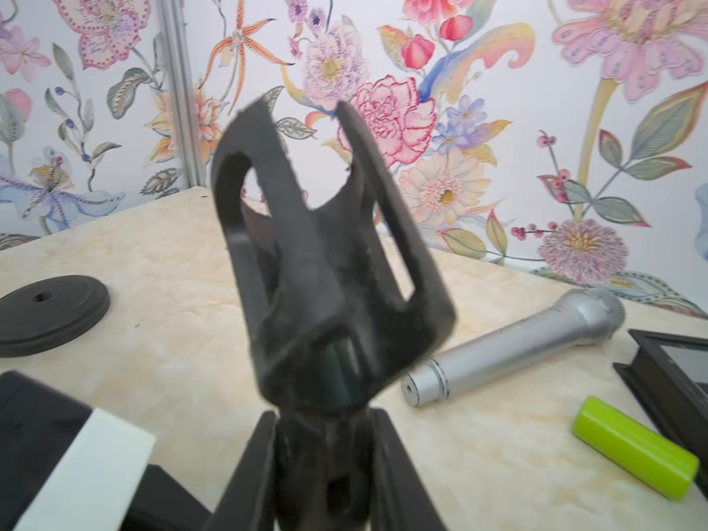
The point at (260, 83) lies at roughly 0.591m from the camera.
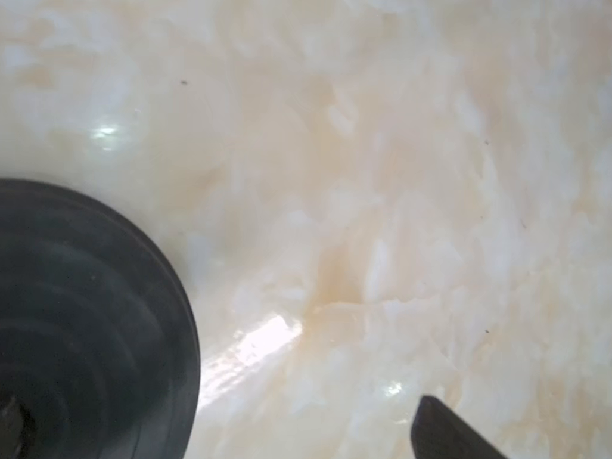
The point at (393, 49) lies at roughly 0.176m from the camera.
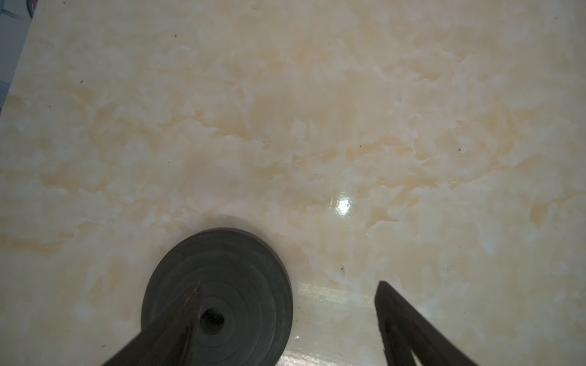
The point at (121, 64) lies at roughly 0.173m from the camera.
